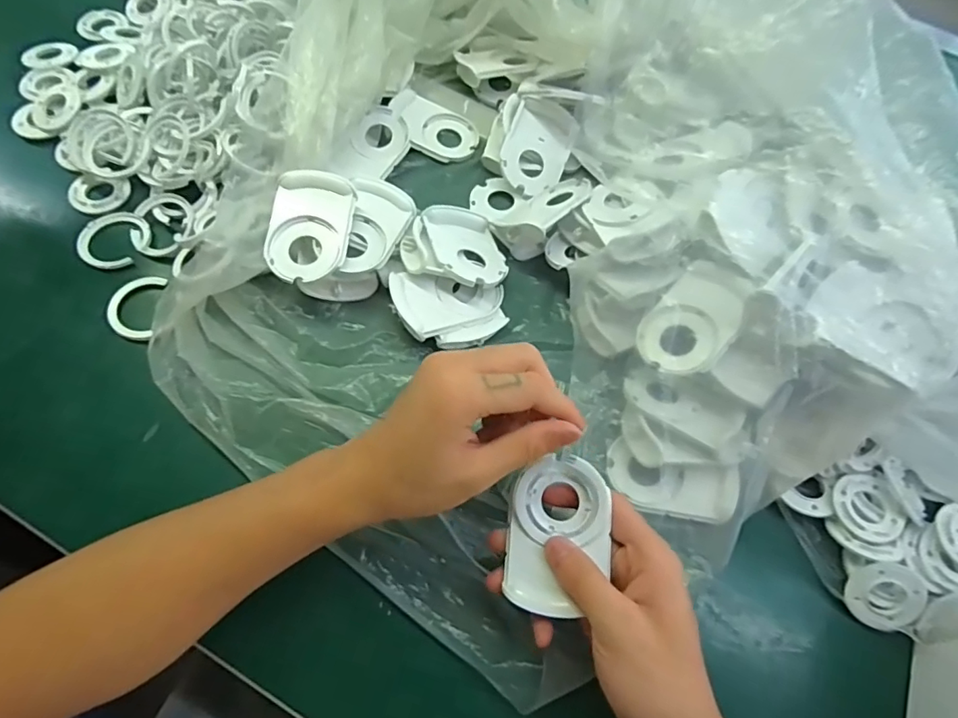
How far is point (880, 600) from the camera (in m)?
0.33
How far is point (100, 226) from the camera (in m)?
0.41
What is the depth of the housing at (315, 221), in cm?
38.1
